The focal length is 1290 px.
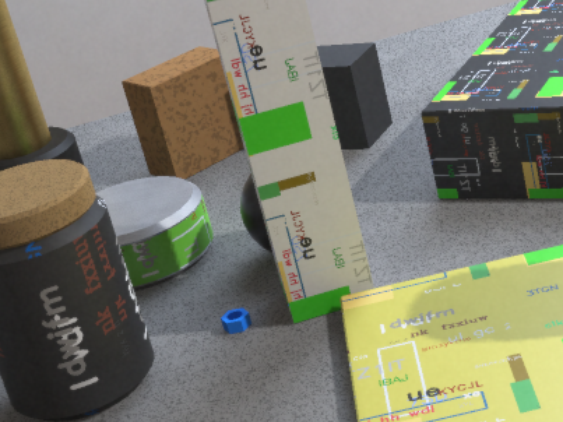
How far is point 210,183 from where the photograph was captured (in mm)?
846

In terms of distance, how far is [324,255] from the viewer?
25.20 inches

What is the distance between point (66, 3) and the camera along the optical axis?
3.821 ft

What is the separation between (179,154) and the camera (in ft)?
2.804

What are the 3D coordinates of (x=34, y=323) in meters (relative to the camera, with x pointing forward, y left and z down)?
(0.594, 0.111, 0.050)

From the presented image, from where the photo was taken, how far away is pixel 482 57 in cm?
77.5

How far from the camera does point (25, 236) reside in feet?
1.902

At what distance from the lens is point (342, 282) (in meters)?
0.648

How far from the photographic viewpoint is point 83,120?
47.54 inches

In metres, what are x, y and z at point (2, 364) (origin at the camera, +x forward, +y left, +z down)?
(0.616, 0.129, 0.071)

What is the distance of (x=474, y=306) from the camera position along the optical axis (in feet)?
1.990
